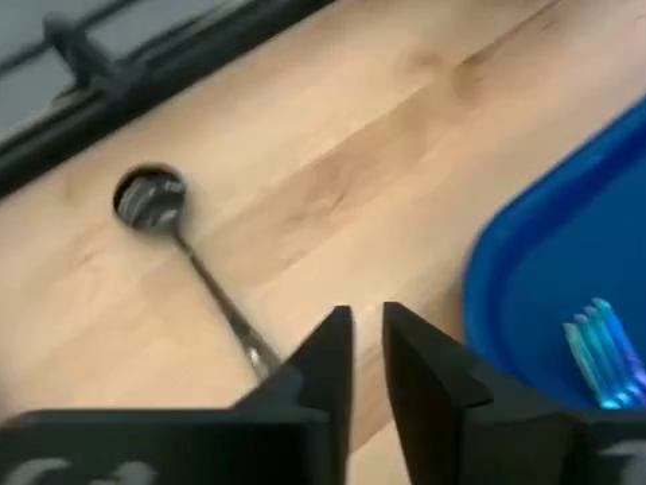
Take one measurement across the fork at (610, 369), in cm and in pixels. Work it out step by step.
Real span ≈ 2.4 cm
Edge pixels: (588, 385), (636, 353)
Span in the image = √((636 − 588)² + (385 − 353)²) = 58 px
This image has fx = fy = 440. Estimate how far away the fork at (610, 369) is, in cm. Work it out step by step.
Distance from the camera = focal length × real span / span in the image = 440 × 2.4 / 58 = 18.2 cm
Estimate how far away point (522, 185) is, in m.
0.237
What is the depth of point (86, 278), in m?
0.233
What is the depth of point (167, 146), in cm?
26.2
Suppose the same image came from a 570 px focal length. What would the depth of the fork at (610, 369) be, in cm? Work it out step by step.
Distance from the camera = focal length × real span / span in the image = 570 × 2.4 / 58 = 23.6 cm
